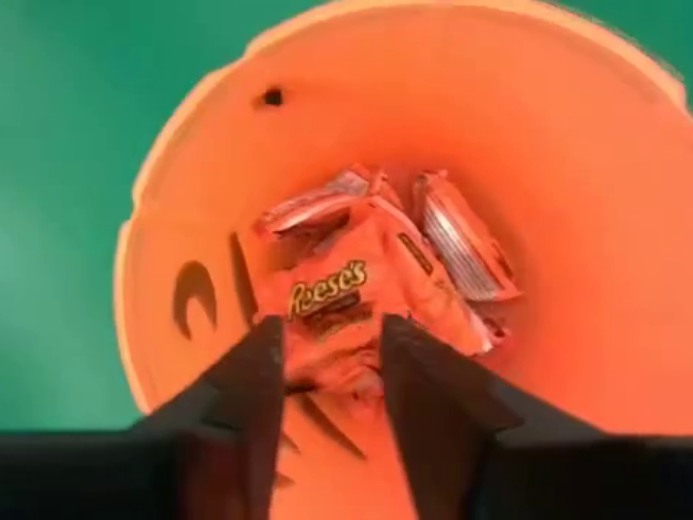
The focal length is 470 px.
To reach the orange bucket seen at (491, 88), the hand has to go right.
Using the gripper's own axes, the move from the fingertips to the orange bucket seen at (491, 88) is 58 mm right, 53 mm up and 74 mm forward.
